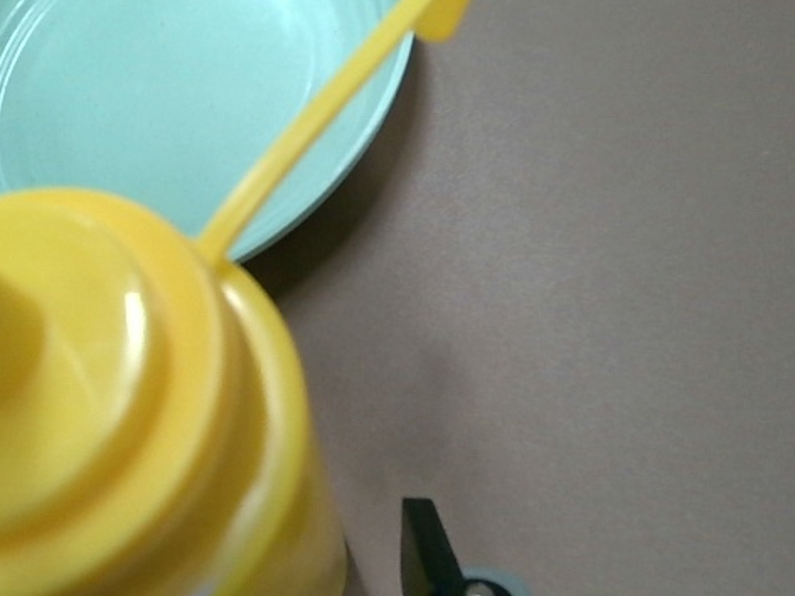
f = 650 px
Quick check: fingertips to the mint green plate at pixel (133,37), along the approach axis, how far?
11.7 cm
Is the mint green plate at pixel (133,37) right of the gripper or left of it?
Left
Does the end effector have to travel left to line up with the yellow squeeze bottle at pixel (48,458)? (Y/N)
Y
